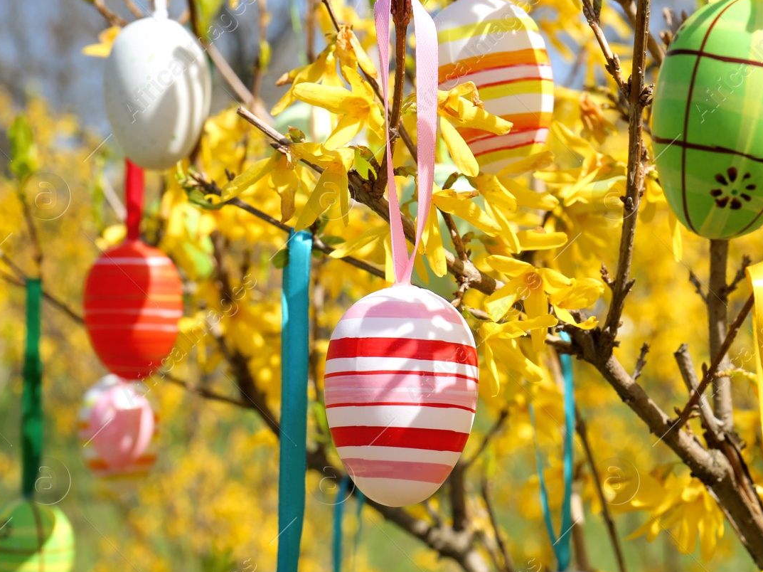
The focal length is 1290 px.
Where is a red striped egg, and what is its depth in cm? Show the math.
Location: (401, 392)
Edges: (397, 506), (408, 285)
Span in pixels = √((408 - 397)² + (506 - 285)²) = 221 px
True span ≈ 5.8 cm
Distance from the camera = focal length · true span / span in pixels = 1290 · 5.8 / 221 = 33.9 cm
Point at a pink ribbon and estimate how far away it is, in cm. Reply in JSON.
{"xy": [422, 121], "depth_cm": 33.3}
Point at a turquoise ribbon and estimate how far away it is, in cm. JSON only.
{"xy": [293, 408], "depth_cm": 38.4}
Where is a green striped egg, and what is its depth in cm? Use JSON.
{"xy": [738, 112], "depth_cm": 32.4}
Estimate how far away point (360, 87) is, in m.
0.349
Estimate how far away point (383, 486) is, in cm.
34.1
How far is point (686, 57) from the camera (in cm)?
33.0
